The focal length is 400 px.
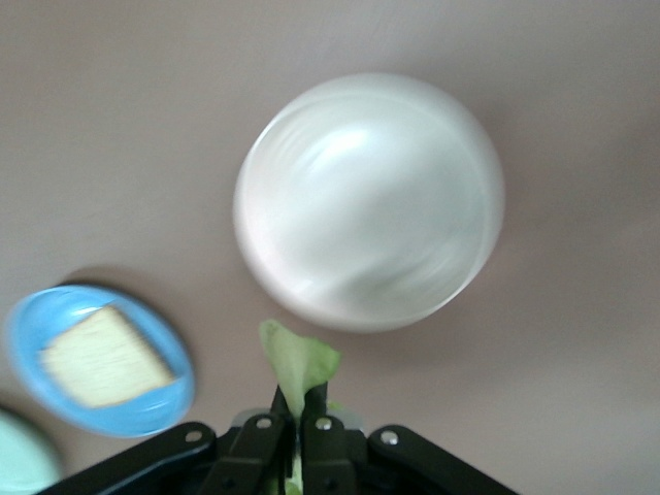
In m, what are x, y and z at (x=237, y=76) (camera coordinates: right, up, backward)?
(-0.072, 0.131, -0.302)

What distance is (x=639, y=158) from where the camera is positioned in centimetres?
28.3

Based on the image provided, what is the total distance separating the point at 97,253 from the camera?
0.388 m

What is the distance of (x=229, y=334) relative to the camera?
40.5 cm

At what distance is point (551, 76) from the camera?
271mm

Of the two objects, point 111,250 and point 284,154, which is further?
point 111,250

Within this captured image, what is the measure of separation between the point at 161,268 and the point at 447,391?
0.305 meters

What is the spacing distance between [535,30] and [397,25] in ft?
0.299

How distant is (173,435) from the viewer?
10.9 cm

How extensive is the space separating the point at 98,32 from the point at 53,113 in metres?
0.084

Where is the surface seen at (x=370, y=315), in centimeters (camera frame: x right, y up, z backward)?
(3.4, -5.8, -35.3)

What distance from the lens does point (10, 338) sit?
1.478 feet

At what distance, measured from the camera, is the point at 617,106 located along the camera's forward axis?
0.272m

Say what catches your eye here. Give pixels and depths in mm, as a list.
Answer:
- bread [104, 356]: 411 mm
- lettuce [297, 361]: 144 mm
- blue plate [166, 407]: 436 mm

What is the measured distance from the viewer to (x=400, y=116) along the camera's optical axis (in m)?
0.286

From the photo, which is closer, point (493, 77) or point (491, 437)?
point (493, 77)

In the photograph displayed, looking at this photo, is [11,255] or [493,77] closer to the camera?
[493,77]

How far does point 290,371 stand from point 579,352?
0.322m
